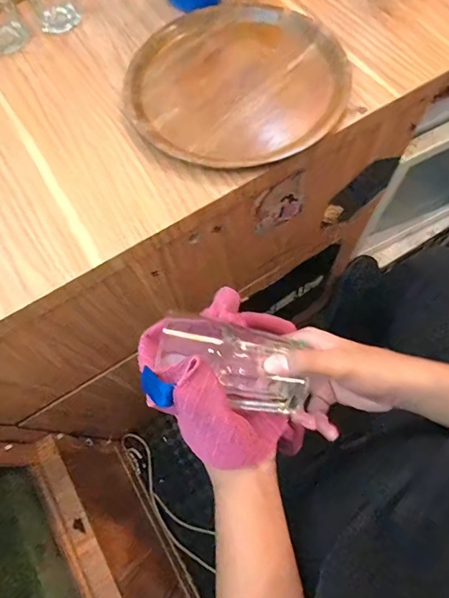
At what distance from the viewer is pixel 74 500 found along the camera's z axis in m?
0.80

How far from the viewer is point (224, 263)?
2.109ft

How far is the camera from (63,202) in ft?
1.60

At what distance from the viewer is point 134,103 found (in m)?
0.53

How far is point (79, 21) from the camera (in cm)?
61.5

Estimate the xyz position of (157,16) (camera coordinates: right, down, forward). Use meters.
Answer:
(-0.104, -0.437, 0.611)

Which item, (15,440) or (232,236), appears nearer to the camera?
(232,236)

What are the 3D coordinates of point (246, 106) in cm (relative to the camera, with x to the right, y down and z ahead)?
(2.8, -25.1, 51.8)

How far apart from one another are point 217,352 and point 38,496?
65.4 cm

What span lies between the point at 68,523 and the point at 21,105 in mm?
745

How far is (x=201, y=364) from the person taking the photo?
0.31 metres

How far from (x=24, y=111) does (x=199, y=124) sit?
24.8cm

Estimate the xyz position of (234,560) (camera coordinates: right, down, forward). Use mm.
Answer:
(8, 207, 315)

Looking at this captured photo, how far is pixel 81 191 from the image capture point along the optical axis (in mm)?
493

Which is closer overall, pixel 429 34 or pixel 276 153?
pixel 276 153

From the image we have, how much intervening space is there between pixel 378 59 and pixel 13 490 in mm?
953

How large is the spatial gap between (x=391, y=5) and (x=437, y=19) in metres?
0.07

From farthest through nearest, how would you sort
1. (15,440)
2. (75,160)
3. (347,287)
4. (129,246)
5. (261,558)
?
(347,287) → (15,440) → (75,160) → (129,246) → (261,558)

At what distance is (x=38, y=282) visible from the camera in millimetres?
451

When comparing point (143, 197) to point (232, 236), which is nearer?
point (143, 197)

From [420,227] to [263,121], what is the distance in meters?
0.83

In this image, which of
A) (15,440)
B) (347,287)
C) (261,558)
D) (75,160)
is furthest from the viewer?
(347,287)

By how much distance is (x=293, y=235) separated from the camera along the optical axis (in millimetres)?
710
